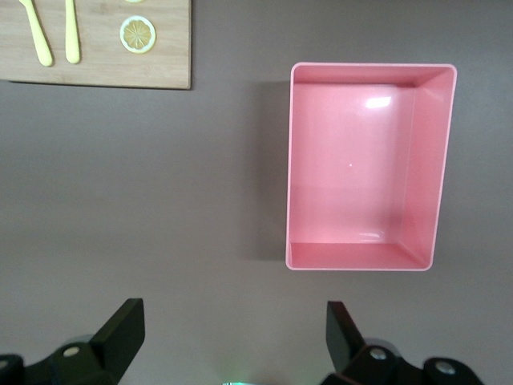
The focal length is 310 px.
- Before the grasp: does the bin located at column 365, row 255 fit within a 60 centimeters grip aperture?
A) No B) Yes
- B)
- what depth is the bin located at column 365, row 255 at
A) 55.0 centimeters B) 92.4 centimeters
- A)
